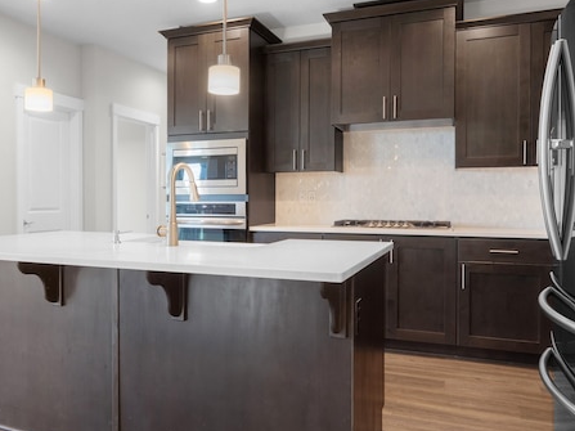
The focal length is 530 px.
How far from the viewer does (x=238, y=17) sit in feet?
14.8

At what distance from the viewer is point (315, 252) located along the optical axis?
2.15 metres

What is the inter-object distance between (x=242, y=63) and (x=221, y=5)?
18.9 inches

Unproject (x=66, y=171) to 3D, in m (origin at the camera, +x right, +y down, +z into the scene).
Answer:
(-2.18, -0.43, 5.04)

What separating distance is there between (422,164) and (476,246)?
939mm

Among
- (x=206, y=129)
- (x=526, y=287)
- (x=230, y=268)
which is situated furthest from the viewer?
(x=206, y=129)

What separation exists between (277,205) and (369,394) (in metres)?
2.84

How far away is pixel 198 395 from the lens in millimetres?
2156

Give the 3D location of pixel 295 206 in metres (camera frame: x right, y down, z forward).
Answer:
(0.06, -0.08, 4.87)

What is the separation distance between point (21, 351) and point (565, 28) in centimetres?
260

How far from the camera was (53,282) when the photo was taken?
7.67 ft

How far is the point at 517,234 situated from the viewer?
12.4 ft

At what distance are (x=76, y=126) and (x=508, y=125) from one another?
388 cm

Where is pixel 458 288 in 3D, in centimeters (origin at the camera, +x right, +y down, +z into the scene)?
(120, 52, 390)

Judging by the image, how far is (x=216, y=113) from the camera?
4.44 metres

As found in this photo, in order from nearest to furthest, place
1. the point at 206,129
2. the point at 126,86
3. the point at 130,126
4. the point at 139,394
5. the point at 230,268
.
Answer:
the point at 230,268
the point at 139,394
the point at 206,129
the point at 126,86
the point at 130,126

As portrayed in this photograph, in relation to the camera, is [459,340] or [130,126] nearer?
[459,340]

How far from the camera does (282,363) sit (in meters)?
2.04

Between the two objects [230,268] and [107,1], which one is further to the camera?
[107,1]

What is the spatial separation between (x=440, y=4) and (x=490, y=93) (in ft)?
2.47

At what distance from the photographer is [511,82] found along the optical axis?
4024 mm

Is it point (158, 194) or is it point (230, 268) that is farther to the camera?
point (158, 194)

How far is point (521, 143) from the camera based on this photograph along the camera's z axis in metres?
4.02
